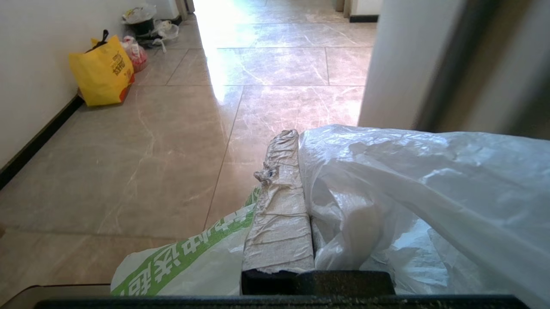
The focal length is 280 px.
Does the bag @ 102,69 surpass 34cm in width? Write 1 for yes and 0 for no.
0
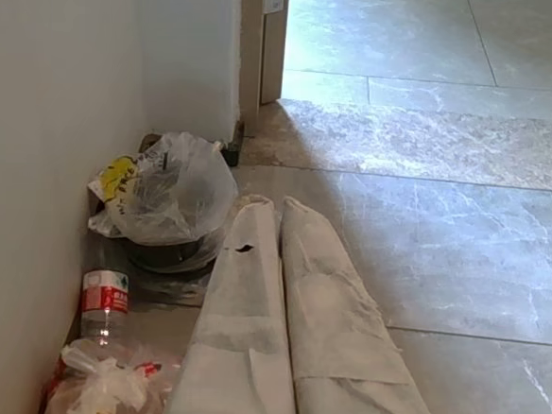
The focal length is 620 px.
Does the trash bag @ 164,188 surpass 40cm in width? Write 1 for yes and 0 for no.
0
